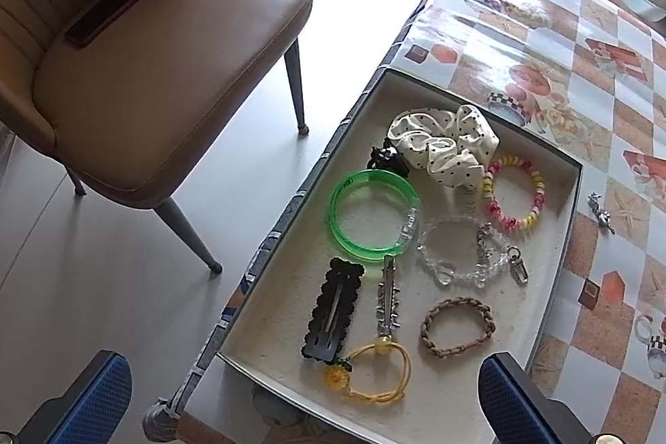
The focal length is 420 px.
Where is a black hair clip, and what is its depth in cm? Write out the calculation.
Position in the image: (331, 314)
Edges: (318, 360), (348, 261)
Apparent size = sqrt((348 - 318)^2 + (360 - 261)^2) = 103 px
True size: about 8.1 cm
Distance from the camera = focal length * true size / apparent size = 420 * 8.1 / 103 = 33.0 cm
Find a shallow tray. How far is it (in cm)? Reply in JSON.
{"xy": [437, 425], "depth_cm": 29.0}
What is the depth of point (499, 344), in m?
0.31
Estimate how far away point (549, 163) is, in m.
0.35
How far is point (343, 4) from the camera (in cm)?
125.5
